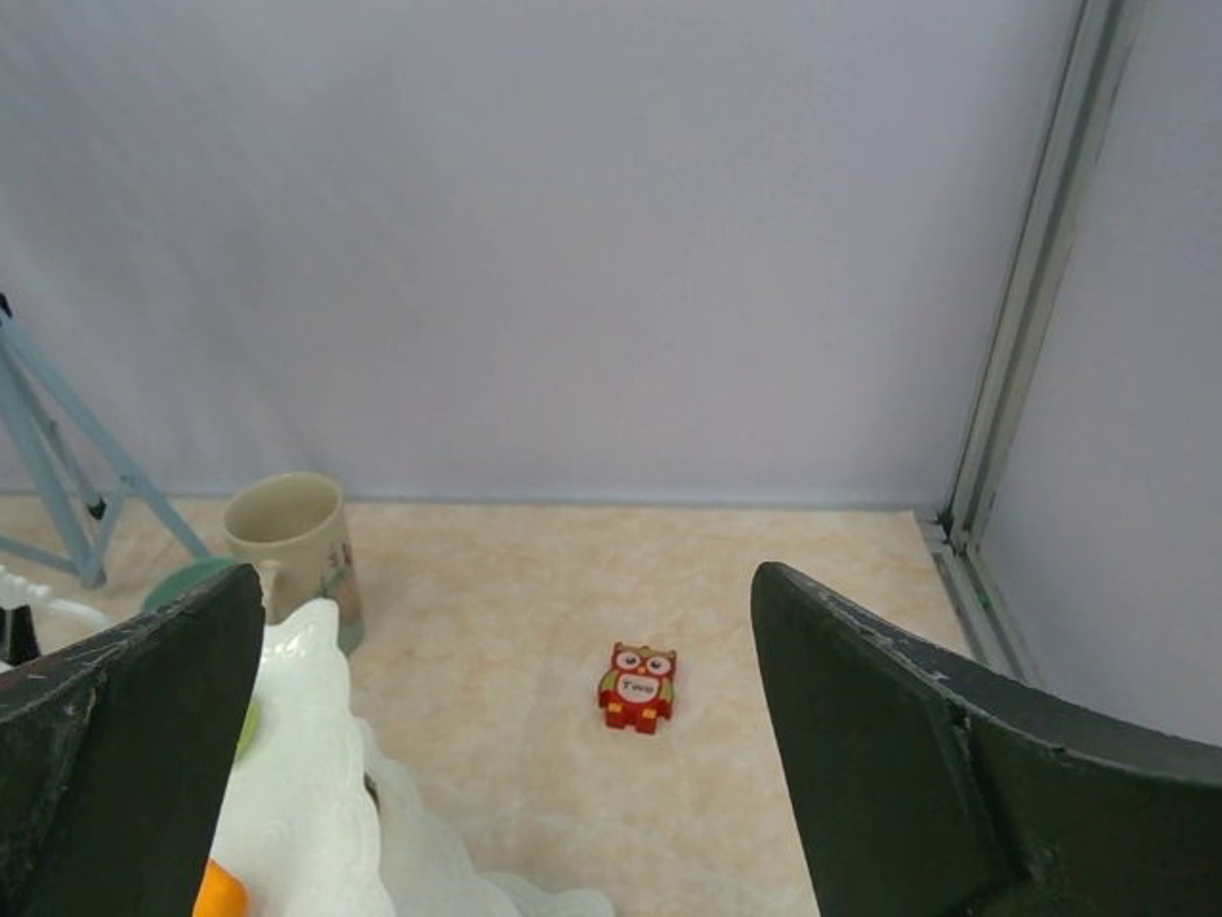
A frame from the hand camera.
For a robot that picked up the small red owl toy, which way would it carry it to reach the beige mug, left or right in the frame?
Answer: left
To get the small red owl toy to the beige mug, which way does it have to go in the frame: down or up?
Answer: up
I'm curious, is the small red owl toy narrower than 1 inch? True or false?
Answer: false
